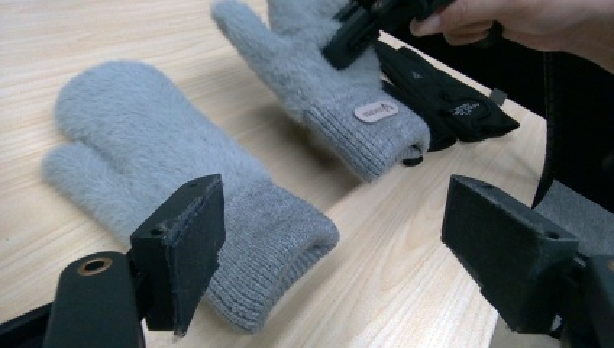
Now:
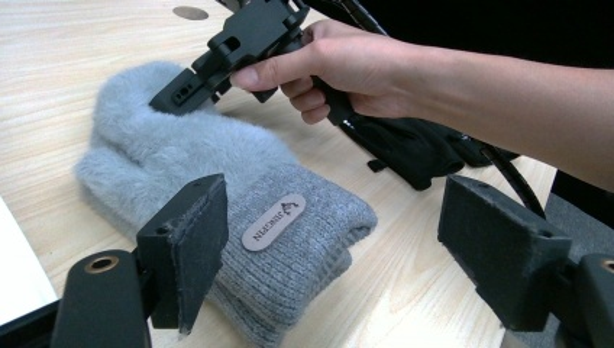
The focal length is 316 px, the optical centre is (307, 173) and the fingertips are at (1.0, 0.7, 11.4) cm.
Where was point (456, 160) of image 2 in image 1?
[448, 134]
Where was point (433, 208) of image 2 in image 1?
[425, 183]
